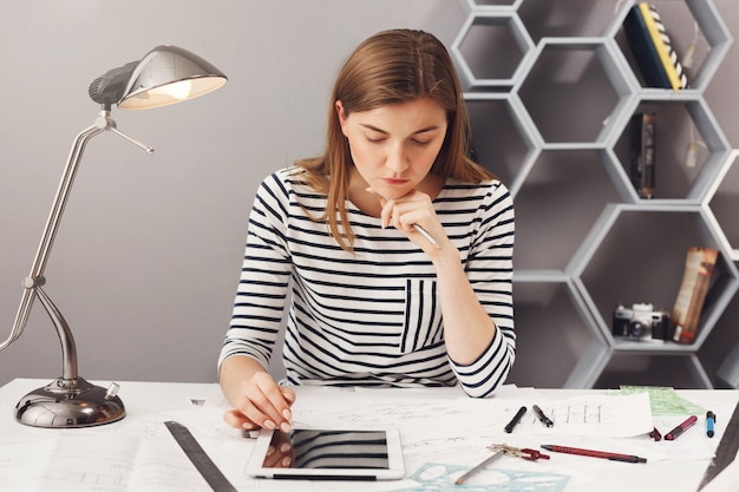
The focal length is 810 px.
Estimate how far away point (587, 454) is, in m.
1.04
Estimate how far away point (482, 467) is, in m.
0.97
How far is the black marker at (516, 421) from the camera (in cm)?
116.9
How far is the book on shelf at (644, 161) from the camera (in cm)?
243.0
